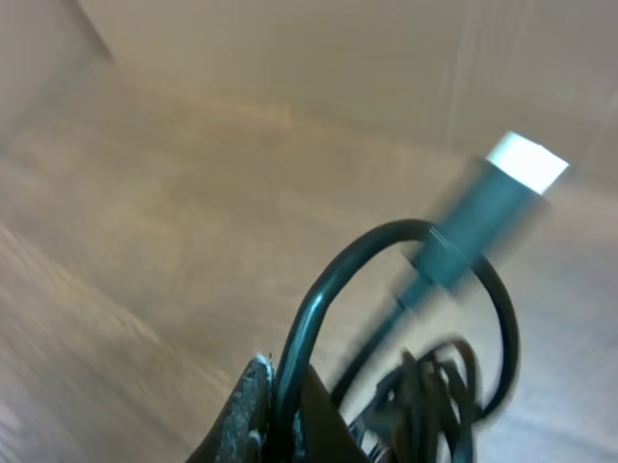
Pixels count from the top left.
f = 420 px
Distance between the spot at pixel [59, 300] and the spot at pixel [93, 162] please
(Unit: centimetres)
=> 24.6 centimetres
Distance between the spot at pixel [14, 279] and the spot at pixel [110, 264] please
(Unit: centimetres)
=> 15.3 centimetres
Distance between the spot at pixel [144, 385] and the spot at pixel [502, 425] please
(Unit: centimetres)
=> 36.2 centimetres
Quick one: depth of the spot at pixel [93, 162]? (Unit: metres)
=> 0.670 metres
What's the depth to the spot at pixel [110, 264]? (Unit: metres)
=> 0.553 metres
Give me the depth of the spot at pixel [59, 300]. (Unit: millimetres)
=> 538 millimetres
